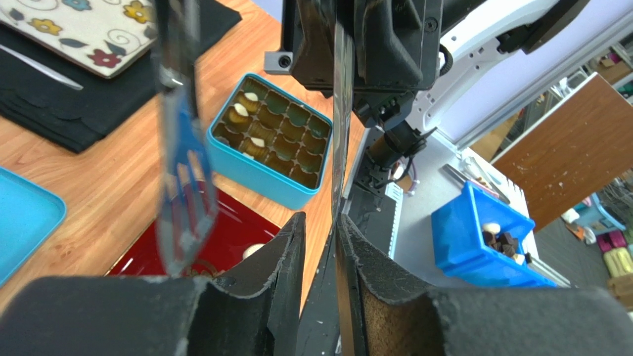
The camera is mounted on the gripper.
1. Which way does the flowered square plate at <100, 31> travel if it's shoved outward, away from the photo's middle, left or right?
left
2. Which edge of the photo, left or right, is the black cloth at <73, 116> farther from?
right
